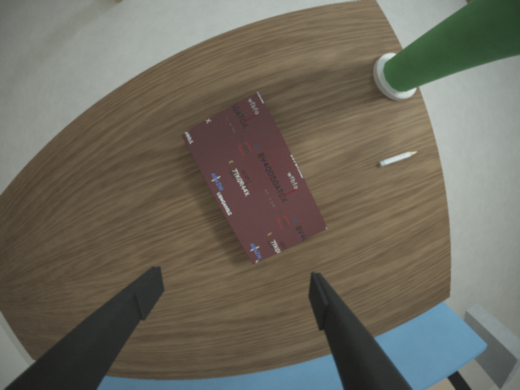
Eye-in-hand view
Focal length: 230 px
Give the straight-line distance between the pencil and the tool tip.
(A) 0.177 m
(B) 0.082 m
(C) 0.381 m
(C)
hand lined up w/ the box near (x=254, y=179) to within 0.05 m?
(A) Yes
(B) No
(A)
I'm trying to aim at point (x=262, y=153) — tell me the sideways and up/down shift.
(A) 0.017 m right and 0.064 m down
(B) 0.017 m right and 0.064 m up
(B)
